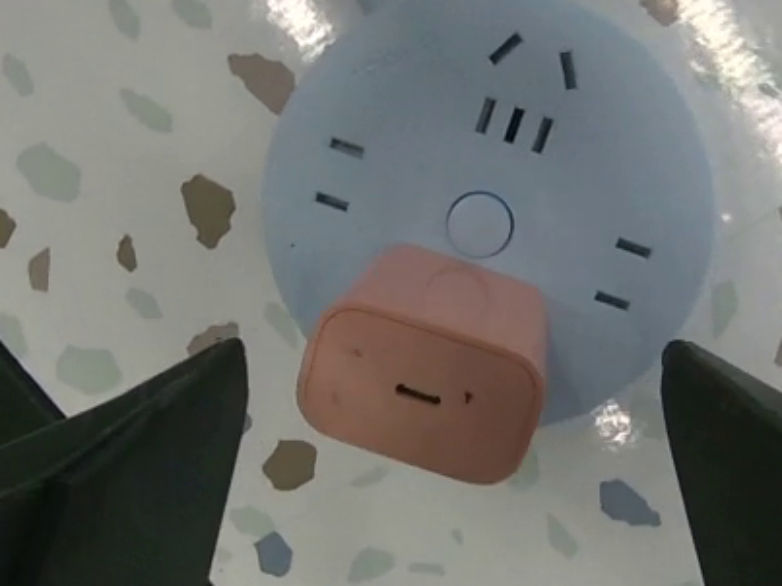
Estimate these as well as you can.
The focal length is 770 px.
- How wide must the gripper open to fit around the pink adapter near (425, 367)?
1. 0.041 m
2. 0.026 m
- 1
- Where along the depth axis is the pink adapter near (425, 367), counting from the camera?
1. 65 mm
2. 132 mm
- 2
